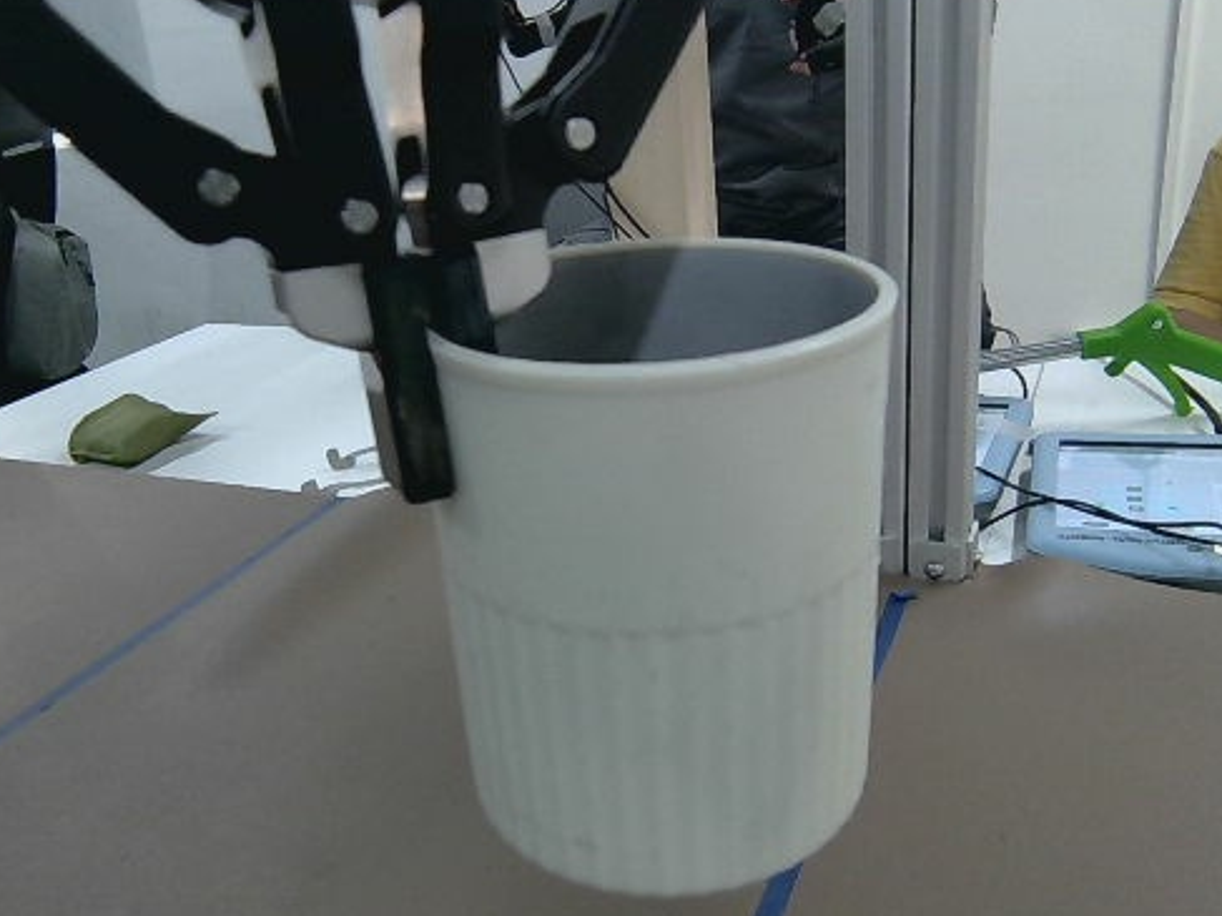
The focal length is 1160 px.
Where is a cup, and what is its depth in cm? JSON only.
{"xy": [661, 520], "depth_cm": 16.2}
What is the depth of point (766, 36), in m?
1.538
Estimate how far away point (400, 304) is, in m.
0.167
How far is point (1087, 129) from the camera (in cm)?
225.7
